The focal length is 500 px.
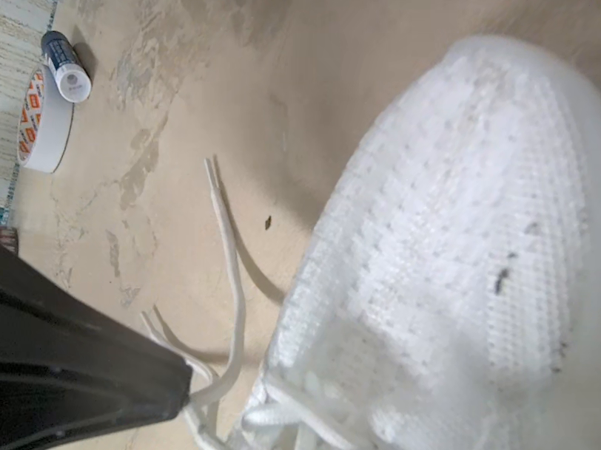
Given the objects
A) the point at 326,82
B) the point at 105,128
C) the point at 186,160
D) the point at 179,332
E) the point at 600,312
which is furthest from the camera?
the point at 105,128

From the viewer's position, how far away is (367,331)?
12.9cm

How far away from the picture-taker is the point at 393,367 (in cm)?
12.1

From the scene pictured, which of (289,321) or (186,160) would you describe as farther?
(186,160)

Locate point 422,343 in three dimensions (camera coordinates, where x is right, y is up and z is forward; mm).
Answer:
(29, -27, 117)

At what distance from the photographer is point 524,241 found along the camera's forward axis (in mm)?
105

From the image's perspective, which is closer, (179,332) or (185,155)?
(179,332)

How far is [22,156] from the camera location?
0.48 m

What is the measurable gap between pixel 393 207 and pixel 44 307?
0.291 feet

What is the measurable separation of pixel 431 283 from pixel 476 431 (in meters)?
0.03

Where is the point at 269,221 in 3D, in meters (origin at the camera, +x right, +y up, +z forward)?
(-0.014, 0.000, 0.217)

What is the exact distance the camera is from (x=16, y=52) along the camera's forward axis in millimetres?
607

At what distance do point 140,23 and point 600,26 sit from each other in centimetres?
30.5

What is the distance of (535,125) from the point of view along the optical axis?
107 millimetres

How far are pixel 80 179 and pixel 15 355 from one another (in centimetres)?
33.8

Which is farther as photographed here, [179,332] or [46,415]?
[179,332]

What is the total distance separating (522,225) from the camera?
0.349 feet

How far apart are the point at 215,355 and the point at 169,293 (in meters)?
0.06

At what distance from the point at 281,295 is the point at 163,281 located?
10.3cm

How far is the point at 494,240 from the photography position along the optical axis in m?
0.11

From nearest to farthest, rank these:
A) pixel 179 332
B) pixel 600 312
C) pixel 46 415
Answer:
pixel 600 312
pixel 46 415
pixel 179 332

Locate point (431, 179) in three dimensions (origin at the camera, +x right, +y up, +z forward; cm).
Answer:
(3.1, 1.0, 12.4)

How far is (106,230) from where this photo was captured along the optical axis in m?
0.35
